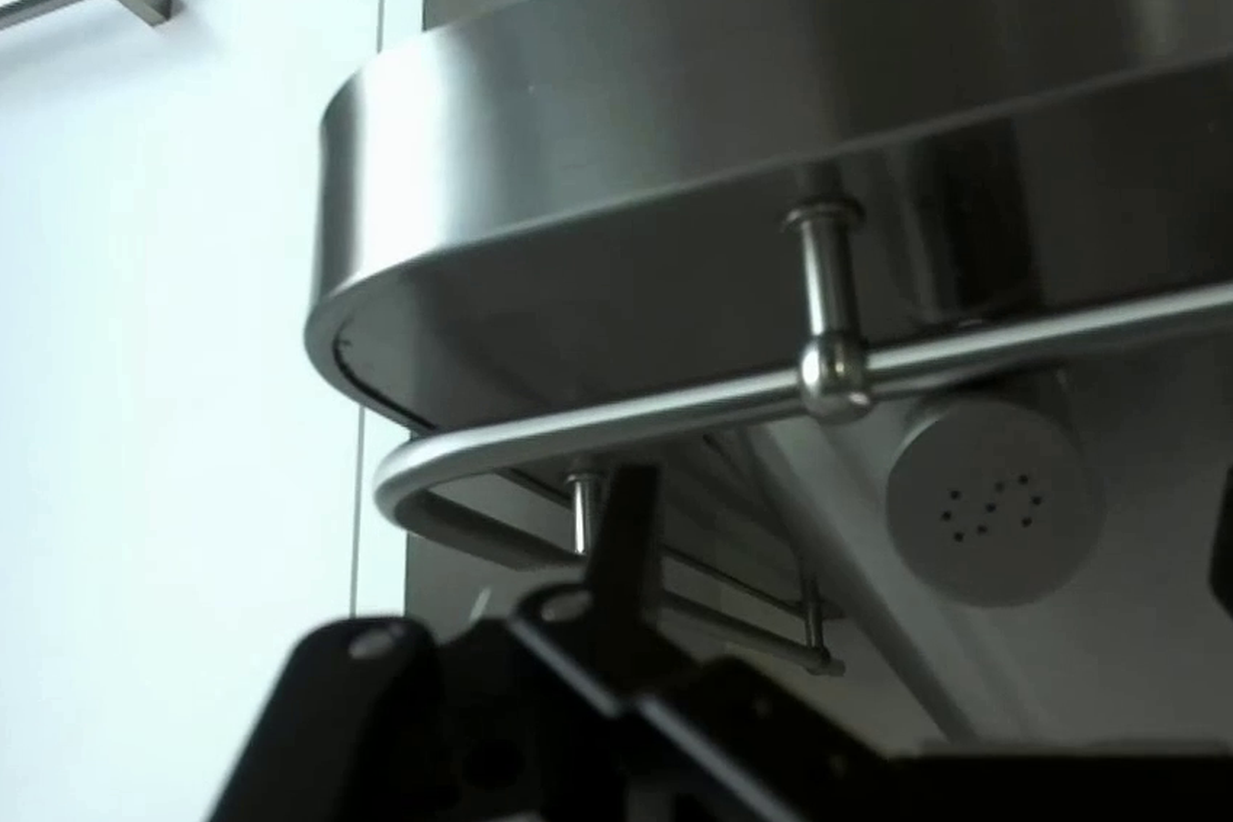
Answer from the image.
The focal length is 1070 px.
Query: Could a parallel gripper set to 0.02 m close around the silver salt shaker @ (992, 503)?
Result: No
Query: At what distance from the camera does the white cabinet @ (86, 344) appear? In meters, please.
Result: It's roughly 0.445 m from the lens.
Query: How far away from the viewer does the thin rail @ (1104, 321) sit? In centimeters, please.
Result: About 16.3 cm.
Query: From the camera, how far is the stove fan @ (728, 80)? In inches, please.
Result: Estimated at 7.0 in.
